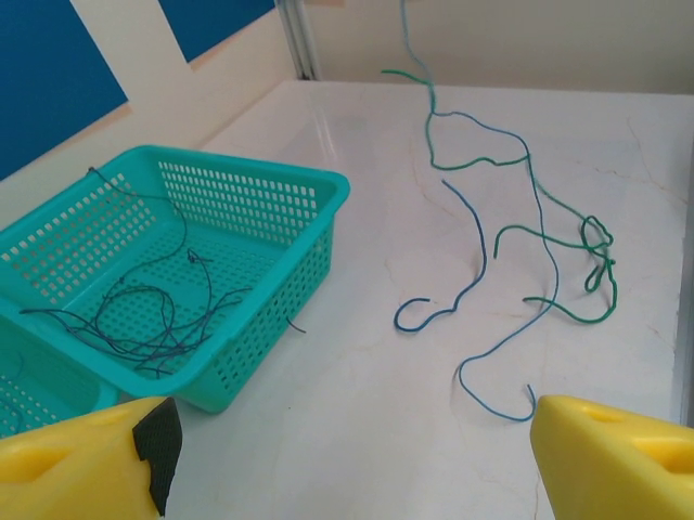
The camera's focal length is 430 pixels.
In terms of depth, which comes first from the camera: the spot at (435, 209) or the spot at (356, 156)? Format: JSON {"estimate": "spot at (435, 209)"}
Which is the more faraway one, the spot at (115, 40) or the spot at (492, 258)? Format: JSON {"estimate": "spot at (115, 40)"}
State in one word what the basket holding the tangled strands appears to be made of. Plastic
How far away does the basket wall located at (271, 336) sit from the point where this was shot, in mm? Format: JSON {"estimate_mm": 392}
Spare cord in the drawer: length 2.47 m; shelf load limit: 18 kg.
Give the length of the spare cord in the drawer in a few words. 2.47 m
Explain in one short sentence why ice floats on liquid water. Ice floats because it is less dense than liquid water.
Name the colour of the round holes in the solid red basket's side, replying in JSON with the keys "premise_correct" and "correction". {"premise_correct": false, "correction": "The basket is teal green, not red."}
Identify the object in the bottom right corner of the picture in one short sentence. It is a yellow gripper finger.
